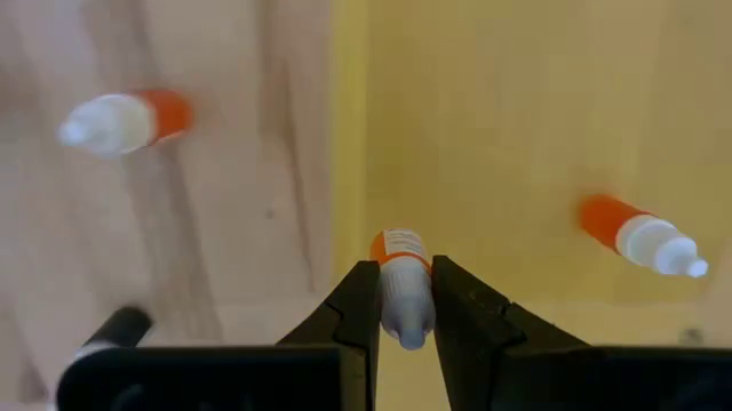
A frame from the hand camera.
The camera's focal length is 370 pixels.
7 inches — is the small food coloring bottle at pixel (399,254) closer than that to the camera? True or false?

true

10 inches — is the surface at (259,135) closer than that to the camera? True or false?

true

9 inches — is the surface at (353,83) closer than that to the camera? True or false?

true

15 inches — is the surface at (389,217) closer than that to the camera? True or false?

true

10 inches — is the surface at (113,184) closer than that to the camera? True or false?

true

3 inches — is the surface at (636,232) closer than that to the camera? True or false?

false

